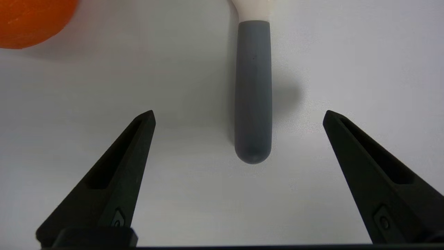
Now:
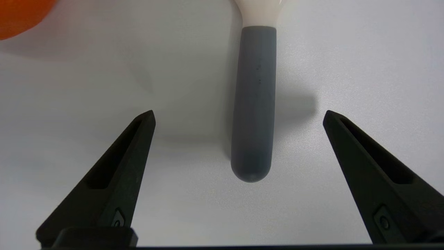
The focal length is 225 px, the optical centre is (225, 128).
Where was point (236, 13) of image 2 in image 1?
[233, 9]
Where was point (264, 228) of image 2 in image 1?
[268, 208]
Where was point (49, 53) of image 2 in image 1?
[66, 56]
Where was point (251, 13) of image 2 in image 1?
[246, 8]
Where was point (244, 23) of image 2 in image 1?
[240, 19]
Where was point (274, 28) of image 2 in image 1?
[267, 22]
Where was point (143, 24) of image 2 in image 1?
[149, 24]
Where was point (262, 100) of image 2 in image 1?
[259, 88]
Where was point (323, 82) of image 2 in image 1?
[316, 68]
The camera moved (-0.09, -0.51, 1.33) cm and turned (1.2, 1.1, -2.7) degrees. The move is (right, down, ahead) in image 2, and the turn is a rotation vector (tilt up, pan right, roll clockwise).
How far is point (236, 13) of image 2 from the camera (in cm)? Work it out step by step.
In image 1: (233, 9)
Lens distortion: small
Without the rotation = (233, 9) rotated by (-1.2, -1.1, 2.7) degrees = (234, 15)
Shift in x = 234 - 236 = -2 px, too small to triangulate
Depth ≈ 12.1 cm
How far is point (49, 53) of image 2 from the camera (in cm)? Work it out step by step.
In image 1: (66, 56)
Lens distortion: small
Without the rotation = (66, 56) rotated by (-1.2, -1.1, 2.7) degrees = (64, 53)
Shift in x = 64 - 49 = 15 px
Pixels from centre = 64 - 225 = -161 px
Depth = (focal length * move right - pixels from centre * move ahead) / shift = (225 * (-0.09) - (-161) * 1.33) / 15 = (-20.25 - (-214.13)) / 15 = 193.88 / 15 = 12.9 cm
